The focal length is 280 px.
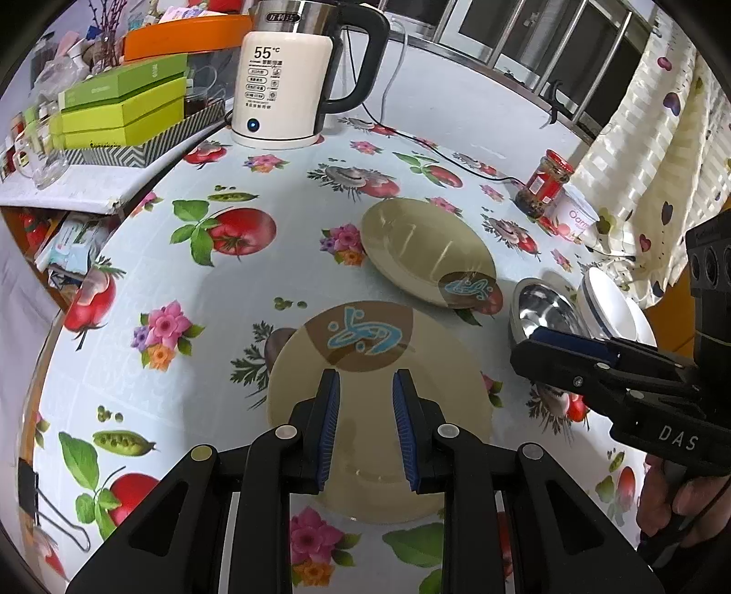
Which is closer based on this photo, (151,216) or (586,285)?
(151,216)

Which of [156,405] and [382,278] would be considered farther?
[382,278]

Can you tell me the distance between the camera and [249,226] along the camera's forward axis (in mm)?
245

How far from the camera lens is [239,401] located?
162 mm

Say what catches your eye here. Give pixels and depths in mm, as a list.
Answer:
- white tub [576,220]: 423 mm
- tan plate [378,411]: 179 mm
- red-lidded jar [543,183]: 397 mm
- white electric kettle [283,82]: 263 mm

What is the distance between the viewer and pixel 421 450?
7.3 cm

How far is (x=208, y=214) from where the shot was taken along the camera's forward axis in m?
0.24

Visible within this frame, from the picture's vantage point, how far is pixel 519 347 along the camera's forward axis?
0.13m

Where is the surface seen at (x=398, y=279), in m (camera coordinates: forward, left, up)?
(0.232, -0.029, 0.023)

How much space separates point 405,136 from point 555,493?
59.7 cm

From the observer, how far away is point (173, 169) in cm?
26.3

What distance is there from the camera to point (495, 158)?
610 mm

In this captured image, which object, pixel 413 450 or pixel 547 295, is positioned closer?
pixel 413 450

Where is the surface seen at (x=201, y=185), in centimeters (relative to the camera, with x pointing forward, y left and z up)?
(26.2, 18.5, 13.9)

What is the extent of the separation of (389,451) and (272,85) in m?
0.41

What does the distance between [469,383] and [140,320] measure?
250 millimetres

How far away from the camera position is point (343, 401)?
0.18 m

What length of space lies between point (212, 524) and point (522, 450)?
8.8cm
